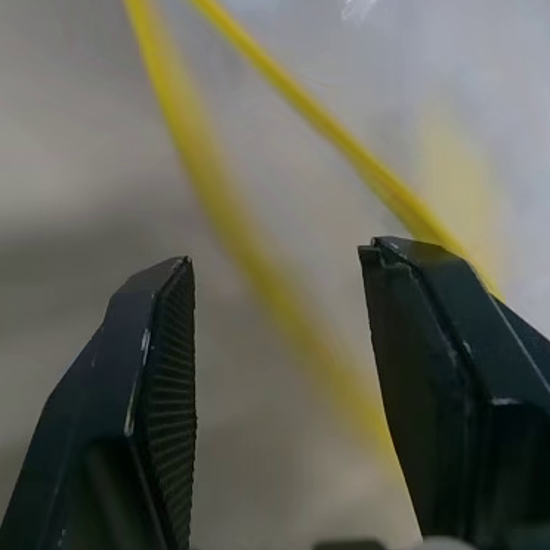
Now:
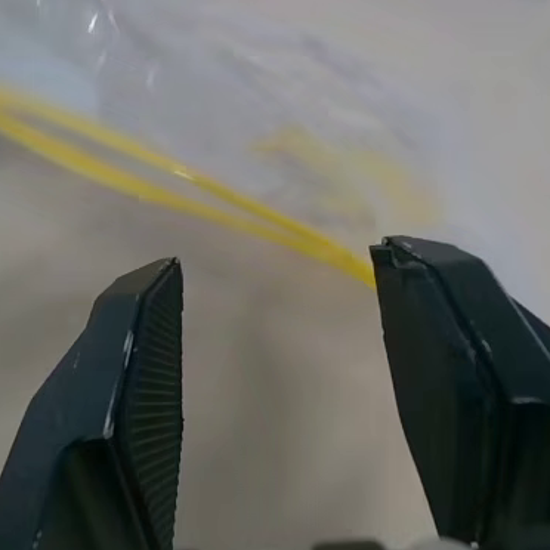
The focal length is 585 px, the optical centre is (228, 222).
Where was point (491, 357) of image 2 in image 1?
on the gripper
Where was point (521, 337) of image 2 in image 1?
on the gripper
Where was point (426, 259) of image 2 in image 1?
on the gripper
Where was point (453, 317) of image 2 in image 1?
on the gripper
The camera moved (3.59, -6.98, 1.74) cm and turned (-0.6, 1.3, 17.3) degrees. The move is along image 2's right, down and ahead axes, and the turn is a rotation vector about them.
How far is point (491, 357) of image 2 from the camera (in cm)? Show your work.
Match in image 1: it moves with the camera, so can't triangulate
Estimated depth: about 6.3 cm
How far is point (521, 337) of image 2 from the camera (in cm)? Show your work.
Match in image 1: it moves with the camera, so can't triangulate
Estimated depth: about 6.5 cm
